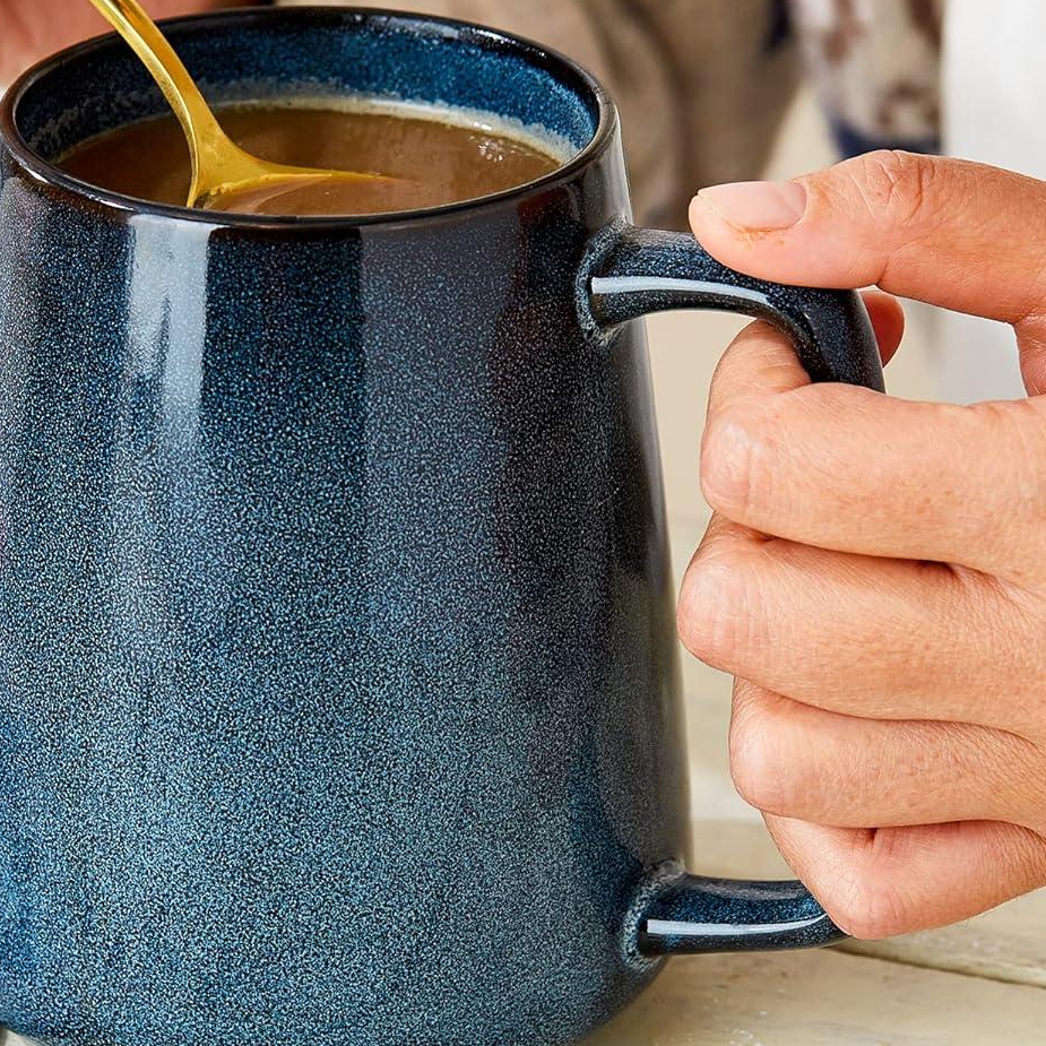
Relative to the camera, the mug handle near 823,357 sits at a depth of 0.376 m.
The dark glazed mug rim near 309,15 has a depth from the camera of 0.430 m.
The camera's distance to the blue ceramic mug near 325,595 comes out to 0.372 m.
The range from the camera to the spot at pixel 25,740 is 0.391 m.
